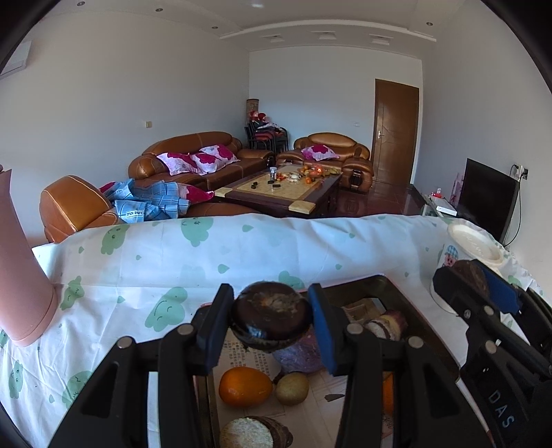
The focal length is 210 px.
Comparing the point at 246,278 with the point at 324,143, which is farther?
the point at 324,143

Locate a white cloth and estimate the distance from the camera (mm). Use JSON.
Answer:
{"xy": [207, 255], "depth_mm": 253}

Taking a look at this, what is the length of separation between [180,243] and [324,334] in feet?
0.731

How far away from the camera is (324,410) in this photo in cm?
12.5

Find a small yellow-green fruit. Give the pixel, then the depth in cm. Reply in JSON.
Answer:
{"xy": [292, 388], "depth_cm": 12.7}

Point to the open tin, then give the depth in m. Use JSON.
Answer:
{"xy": [397, 286], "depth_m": 0.188}

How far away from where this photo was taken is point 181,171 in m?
2.037

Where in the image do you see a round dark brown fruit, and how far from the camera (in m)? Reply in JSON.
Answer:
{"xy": [271, 317], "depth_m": 0.095}

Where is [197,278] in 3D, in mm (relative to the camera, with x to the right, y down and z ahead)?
(-90, 53, 246)

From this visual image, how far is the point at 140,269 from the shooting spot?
23.9cm

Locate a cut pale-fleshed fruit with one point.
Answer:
(247, 434)

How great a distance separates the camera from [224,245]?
0.844 ft

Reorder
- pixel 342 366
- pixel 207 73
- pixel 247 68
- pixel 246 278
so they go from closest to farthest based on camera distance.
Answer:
1. pixel 342 366
2. pixel 246 278
3. pixel 207 73
4. pixel 247 68

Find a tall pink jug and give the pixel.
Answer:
[21, 276]

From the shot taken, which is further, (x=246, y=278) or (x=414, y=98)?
(x=414, y=98)

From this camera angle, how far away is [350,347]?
7.1 centimetres

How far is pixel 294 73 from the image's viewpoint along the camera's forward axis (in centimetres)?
331.7

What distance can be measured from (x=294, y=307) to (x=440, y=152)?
348.2 centimetres

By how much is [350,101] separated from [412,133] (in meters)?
1.384

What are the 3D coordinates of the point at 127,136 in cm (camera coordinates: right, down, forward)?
(-172.0, -120.3, 192.0)

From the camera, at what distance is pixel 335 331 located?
78 millimetres

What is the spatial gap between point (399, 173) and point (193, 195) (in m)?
3.900

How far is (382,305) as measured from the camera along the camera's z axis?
0.701 ft
